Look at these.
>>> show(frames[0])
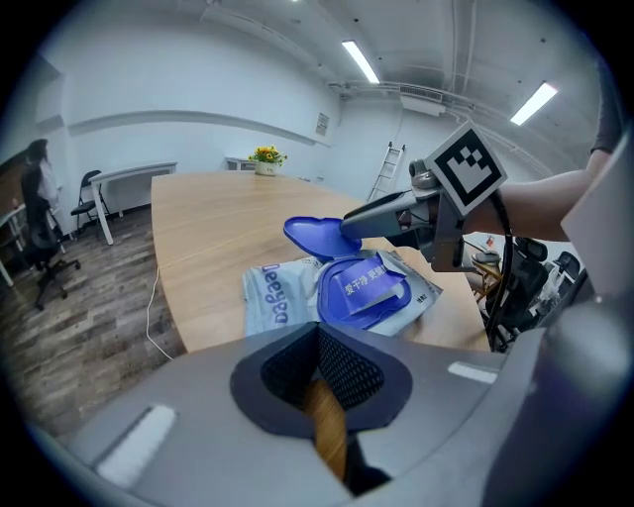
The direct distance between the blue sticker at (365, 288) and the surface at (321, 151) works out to 4.6 m.
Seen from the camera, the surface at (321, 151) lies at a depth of 3.8 m.
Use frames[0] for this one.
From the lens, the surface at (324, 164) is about 4.2 m away.
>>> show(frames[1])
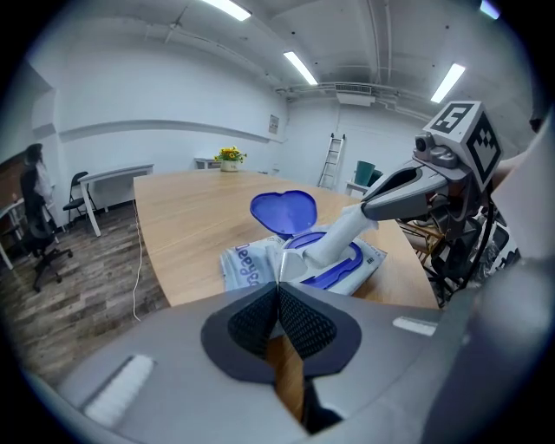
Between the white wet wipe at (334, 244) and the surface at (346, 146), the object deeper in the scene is the surface at (346, 146).
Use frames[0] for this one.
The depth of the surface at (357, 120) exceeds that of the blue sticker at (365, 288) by 3.1 m.
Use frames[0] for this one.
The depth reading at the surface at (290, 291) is 0.1 m.
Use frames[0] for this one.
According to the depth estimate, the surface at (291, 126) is 2.7 m from the camera.
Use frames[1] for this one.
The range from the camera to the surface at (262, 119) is 3.2 m.
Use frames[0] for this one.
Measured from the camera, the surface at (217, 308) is 0.1 m away.
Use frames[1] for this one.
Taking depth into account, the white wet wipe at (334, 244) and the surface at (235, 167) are 0.9 m apart.
